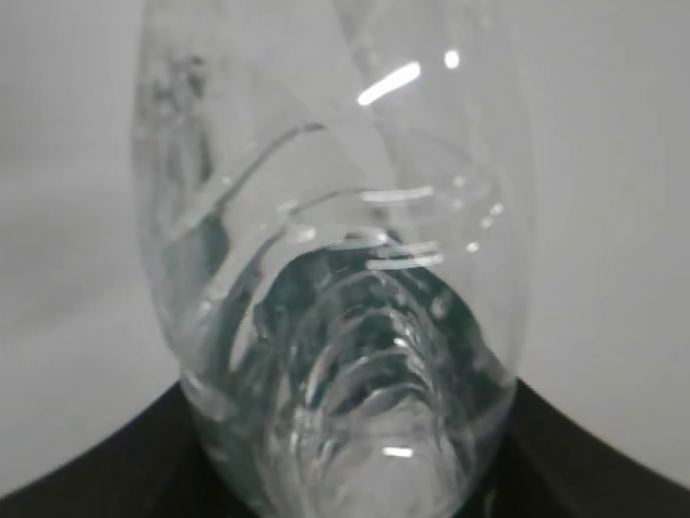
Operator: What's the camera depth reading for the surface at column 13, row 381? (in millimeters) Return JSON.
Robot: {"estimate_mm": 197}
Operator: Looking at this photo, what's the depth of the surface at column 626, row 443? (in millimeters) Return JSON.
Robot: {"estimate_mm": 439}
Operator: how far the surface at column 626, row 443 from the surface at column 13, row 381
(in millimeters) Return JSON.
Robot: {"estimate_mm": 435}
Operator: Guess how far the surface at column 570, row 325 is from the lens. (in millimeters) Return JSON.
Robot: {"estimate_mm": 412}
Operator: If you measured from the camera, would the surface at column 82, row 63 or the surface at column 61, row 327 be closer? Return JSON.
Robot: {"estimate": "surface at column 61, row 327"}
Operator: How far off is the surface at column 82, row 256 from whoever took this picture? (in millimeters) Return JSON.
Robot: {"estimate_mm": 230}
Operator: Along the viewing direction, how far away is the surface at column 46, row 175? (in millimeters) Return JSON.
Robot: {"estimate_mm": 224}
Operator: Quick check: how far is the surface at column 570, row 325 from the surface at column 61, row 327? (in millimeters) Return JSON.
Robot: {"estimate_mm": 347}
